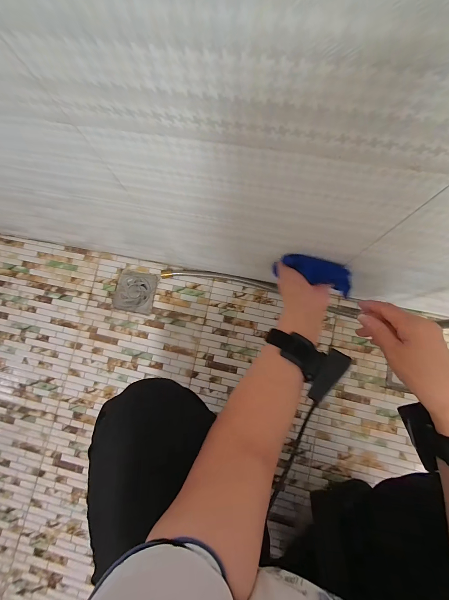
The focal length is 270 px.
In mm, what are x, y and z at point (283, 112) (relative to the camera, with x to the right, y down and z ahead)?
(37, -116, 167)

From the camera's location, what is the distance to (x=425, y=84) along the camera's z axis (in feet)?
0.446

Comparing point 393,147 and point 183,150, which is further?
point 183,150

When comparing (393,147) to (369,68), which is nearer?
(369,68)

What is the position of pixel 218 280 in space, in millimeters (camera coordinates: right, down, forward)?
(-16, -48, 652)

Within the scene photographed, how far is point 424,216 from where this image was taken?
9.78 inches

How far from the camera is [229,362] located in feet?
2.056

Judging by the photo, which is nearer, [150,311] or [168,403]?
[168,403]

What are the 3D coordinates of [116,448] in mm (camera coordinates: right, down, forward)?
(-126, 173, 315)

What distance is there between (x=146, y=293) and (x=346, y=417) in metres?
0.543

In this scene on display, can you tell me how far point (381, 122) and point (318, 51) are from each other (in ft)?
0.197

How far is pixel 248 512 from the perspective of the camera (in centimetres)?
24.0

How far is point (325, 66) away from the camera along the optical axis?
0.137 meters

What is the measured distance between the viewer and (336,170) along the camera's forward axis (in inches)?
8.31

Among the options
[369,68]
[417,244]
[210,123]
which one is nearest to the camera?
[369,68]

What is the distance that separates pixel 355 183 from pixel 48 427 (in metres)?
0.778

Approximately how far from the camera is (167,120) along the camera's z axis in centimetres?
19.7

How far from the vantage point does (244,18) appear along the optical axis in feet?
0.405

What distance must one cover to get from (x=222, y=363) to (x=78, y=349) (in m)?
0.359

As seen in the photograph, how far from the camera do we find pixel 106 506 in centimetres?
30.9

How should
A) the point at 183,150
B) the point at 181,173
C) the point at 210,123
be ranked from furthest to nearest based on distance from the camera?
the point at 181,173 → the point at 183,150 → the point at 210,123

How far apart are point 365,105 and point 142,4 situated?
12.5 centimetres

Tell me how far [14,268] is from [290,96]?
819 millimetres
